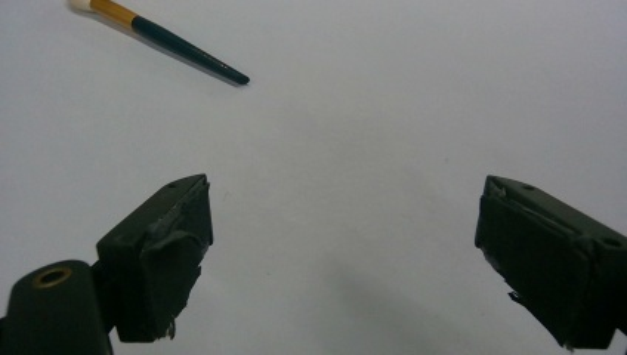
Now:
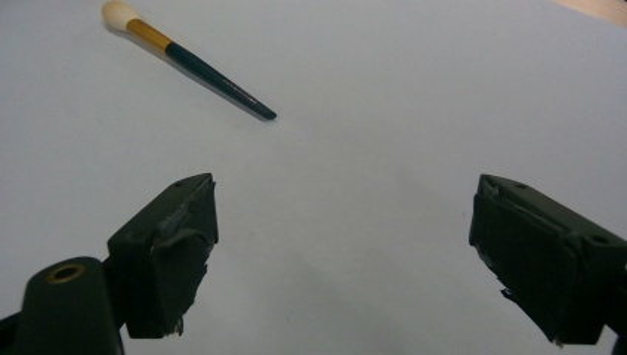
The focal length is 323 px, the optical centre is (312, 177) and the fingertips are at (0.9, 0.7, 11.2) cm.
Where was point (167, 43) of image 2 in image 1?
[133, 17]
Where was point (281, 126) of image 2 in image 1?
[255, 91]
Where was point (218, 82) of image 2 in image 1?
[187, 51]
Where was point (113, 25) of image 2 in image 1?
[76, 6]
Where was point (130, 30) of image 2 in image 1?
[94, 8]
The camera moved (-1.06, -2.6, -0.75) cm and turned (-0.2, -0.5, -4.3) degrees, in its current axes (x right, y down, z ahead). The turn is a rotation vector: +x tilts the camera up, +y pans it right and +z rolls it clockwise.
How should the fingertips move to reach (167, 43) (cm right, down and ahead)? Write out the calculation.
Match in image 1: (133, 17)
Lens distortion: small
With the camera's turn undone = (133, 17) rotated by (0.2, 0.5, 4.3) degrees = (149, 3)
Disparity in y = 3 - 43 = -40 px
Pixels from centre = 3 - 177 = -174 px
Depth = (focal length × move down - pixels from centre × move ahead) / disparity = (323 × (-2.6) - (-174) × (-0.75)) / (-40) = (-839.8 - 130.5) / (-40) = -970.3 / (-40) = 24.3 cm
Right of the camera = (x - centre x) × depth / focal length = (167 - 312) × 24.3 / 323 = -10.9 cm
Down from the camera = (y - centre y) × depth / focal length = (43 - 177) × 24.3 / 323 = -10.1 cm
Offset = (right, down, depth) - fingertips = (-10.9, -10.1, 24.3) - (0.9, 0.7, 11.2) = (-11.8, -10.8, 13.1) cm
Between the fingers? no
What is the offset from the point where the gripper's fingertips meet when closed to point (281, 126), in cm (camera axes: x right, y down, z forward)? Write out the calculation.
Match in image 1: (255, 91)
Lens distortion: small
With the camera's turn undone = (255, 91) rotated by (0.2, 0.5, 4.3) degrees = (264, 86)
Disparity in y = 86 - 126 = -40 px
Pixels from centre = 86 - 177 = -91 px
Depth = (focal length × move down - pixels from centre × move ahead) / disparity = (323 × (-2.6) - (-91) × (-0.75)) / (-40) = (-839.8 - 68.25) / (-40) = -908.05 / (-40) = 22.7 cm
Right of the camera = (x - centre x) × depth / focal length = (281 - 312) × 22.7 / 323 = -2.2 cm
Down from the camera = (y - centre y) × depth / focal length = (126 - 177) × 22.7 / 323 = -3.6 cm
Offset = (right, down, depth) - fingertips = (-2.2, -3.6, 22.7) - (0.9, 0.7, 11.2) = (-3.1, -4.3, 11.5) cm
Between the fingers? no
